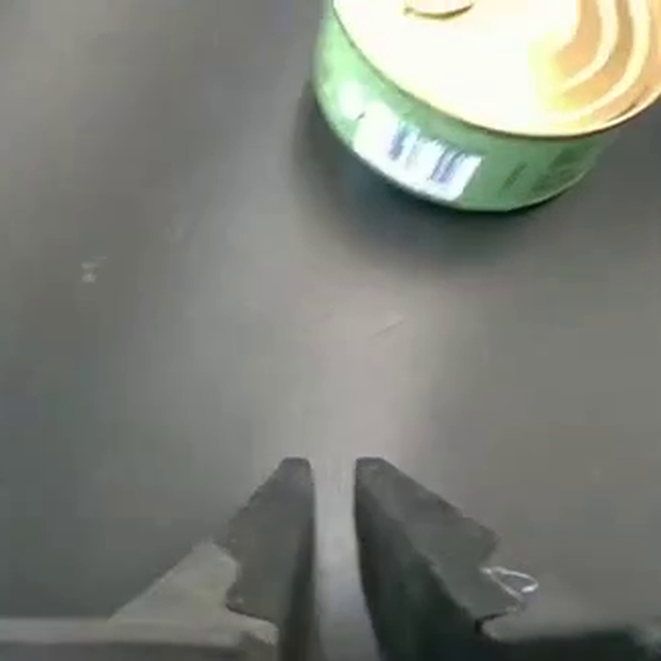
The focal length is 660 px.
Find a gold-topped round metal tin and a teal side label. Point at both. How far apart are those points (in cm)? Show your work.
Gold-topped round metal tin: pixel (532, 67), depth: about 14.8 cm
Teal side label: pixel (467, 168), depth: about 15.3 cm
Gap in the image plane: about 2.5 cm
Depth gap = 15.3 - 14.8 = 0.5 cm
Total distance = sqrt(gap in the image plane^2 + depth gap^2) = sqrt(2.5^2 + 0.5^2) = 2.5 cm
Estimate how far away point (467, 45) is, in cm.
14.8
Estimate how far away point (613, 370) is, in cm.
16.5
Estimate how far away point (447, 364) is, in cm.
15.9
